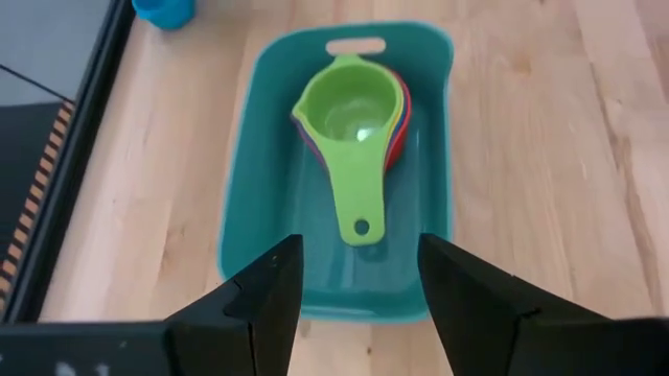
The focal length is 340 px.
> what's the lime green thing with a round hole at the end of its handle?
a measuring cup
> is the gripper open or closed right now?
the gripper is open.
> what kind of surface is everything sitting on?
it's a light wood-look surface.
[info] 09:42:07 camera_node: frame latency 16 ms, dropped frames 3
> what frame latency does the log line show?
the frame latency is 16 ms.
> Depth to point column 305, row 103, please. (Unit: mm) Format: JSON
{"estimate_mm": 250}
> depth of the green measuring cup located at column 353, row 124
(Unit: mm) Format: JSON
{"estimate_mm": 267}
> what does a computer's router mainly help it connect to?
a network or the internet
